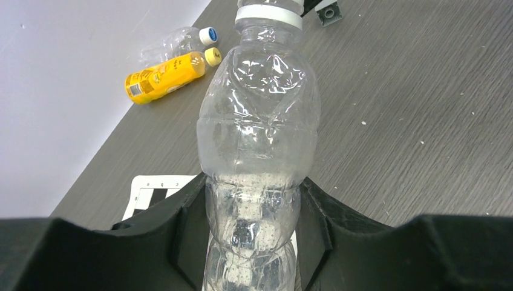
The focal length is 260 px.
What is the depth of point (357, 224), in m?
0.075
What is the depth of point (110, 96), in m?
0.614
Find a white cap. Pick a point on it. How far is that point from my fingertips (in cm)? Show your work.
Where the fingertips would meet: pixel (250, 178), depth: about 14.9 cm
White cap: pixel (276, 14), depth: about 10.6 cm
Ahead = object depth - fingertip depth = 10.6 - 14.9 = -4.3 cm
Right of the fingertips: about 1.1 cm
Down from the fingertips: about -7.2 cm
Total distance = sqrt(ahead^2 + right^2 + down^2) = sqrt((-4.3)^2 + 1.1^2 + (-7.2)^2) = 8.5 cm
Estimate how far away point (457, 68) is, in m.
0.266
